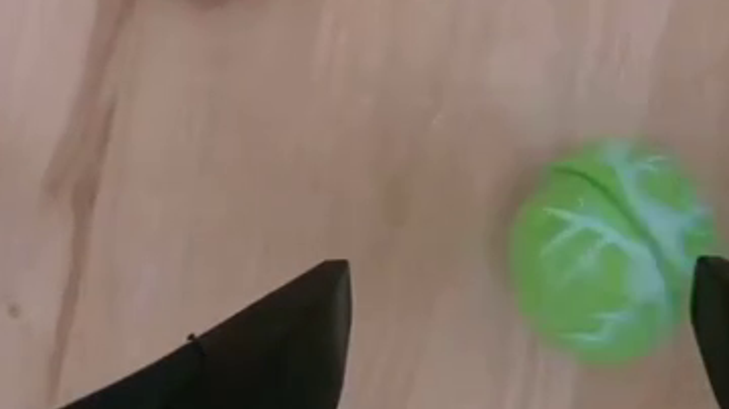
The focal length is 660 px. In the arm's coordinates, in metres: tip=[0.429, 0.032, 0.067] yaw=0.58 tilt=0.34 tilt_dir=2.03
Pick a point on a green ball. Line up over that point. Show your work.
Green ball: at (612, 229)
Spot straight below the gripper: (483, 233)
Gap right in the image: about 0.025 m
Gap up in the image: about 0.005 m
Image right, in the arm's axes = (cos(yaw), sin(yaw)) = (cos(0.58), sin(0.58)) = (0.836, 0.548)
Image up, in the arm's axes = (-sin(yaw), cos(yaw)) = (-0.548, 0.836)
Move = gap right * image right + gap up * image up = 0.025 * (0.836, 0.548) + 0.005 * (-0.548, 0.836) = (0.018, 0.018) m
Goal = tip + move = (0.429, 0.032) + (0.018, 0.018) = (0.447, 0.050) m
Distance to move = sqrt(0.018^2 + 0.018^2) = 0.025 m
Lined up already (within 0.02 m)? 0.025 >= 0.02, so no
